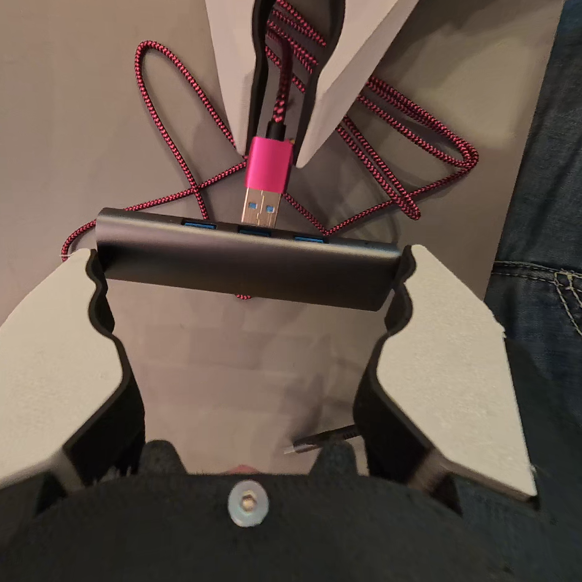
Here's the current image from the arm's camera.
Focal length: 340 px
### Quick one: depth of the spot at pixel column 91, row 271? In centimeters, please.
about 9.9 cm

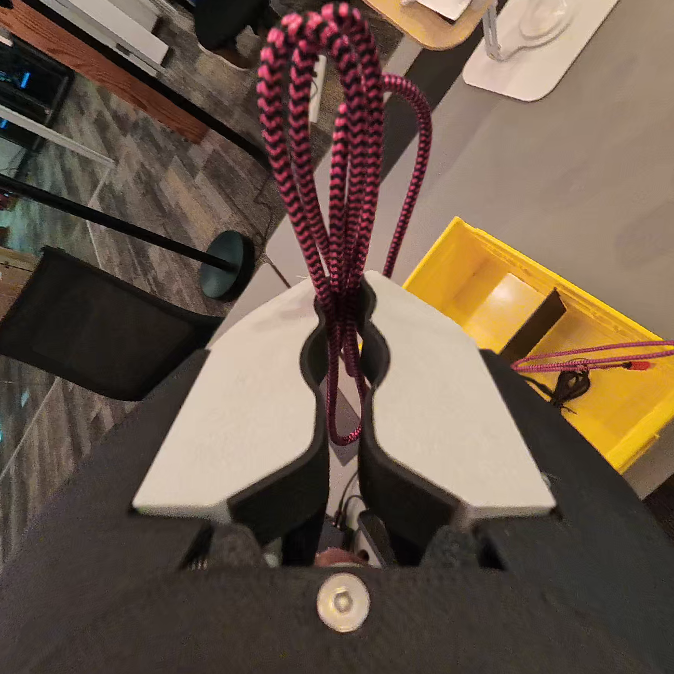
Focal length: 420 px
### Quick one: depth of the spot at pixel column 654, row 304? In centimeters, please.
about 44.4 cm

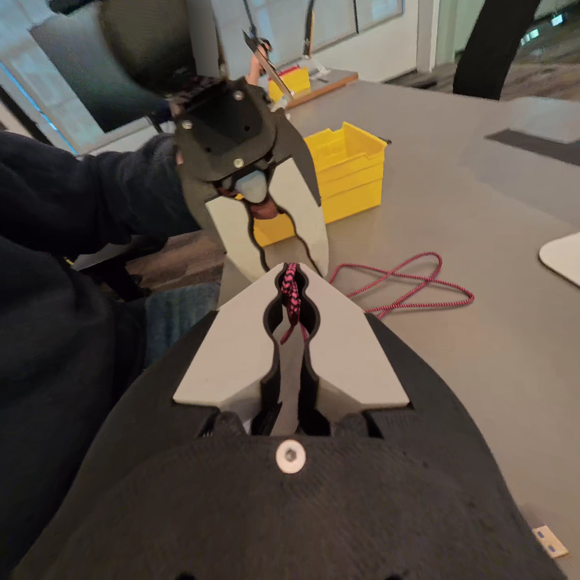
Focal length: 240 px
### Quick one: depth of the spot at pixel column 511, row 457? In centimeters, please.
about 17.2 cm

